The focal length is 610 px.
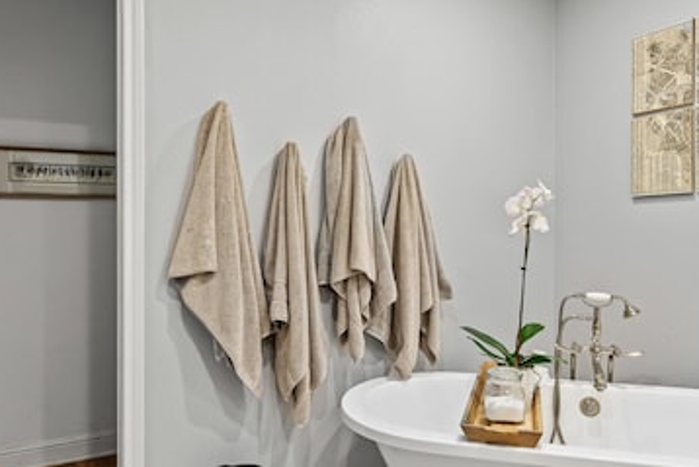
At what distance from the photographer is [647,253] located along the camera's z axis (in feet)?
8.68

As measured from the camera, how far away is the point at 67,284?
10.3 ft

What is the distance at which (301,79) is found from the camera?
2404 millimetres

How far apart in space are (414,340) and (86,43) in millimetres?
2265

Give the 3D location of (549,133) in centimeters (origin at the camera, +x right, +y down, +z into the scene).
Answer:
(104, -51, 311)

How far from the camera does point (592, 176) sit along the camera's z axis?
9.56ft

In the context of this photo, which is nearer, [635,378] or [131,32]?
[131,32]

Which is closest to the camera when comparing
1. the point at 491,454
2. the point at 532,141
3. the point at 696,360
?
the point at 491,454

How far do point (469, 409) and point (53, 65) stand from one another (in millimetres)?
2598

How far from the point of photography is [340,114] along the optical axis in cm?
249

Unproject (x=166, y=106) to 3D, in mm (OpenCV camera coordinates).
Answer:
(-626, -436, 2141)

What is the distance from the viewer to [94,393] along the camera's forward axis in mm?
3189

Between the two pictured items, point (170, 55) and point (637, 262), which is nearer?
point (170, 55)

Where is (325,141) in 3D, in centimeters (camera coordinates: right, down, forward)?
(-9, -37, 245)

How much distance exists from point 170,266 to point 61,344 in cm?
139

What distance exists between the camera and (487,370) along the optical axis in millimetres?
2249

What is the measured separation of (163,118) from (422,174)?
1132 millimetres

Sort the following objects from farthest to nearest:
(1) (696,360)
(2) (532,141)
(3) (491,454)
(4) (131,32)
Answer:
(2) (532,141) > (1) (696,360) > (4) (131,32) > (3) (491,454)

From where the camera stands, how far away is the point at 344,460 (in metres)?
2.52

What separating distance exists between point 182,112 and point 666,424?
6.82 ft

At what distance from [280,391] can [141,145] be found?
102cm

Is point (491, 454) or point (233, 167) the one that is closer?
point (491, 454)

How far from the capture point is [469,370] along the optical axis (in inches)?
112
